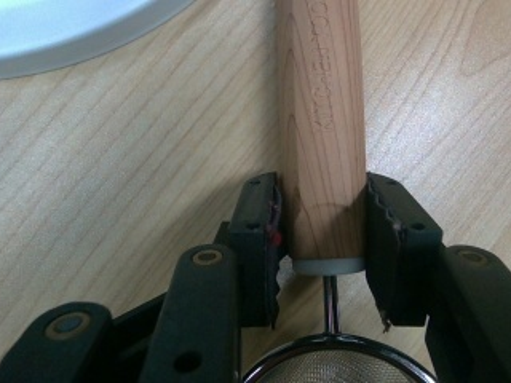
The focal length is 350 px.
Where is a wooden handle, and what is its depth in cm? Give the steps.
Location: (321, 118)
Edge pixels: (283, 137), (365, 135)
Size in pixels = √((365 − 283)² + (137 − 135)²) = 82 px
Physical size ≈ 2.0 cm
Distance from the camera = focal length × physical size ÷ size in pixels = 350 × 2.0 ÷ 82 = 8.5 cm
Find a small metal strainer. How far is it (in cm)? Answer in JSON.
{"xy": [331, 356], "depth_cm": 8.7}
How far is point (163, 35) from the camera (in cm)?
10.5
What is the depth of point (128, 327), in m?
0.064
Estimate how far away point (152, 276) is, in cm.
10.6
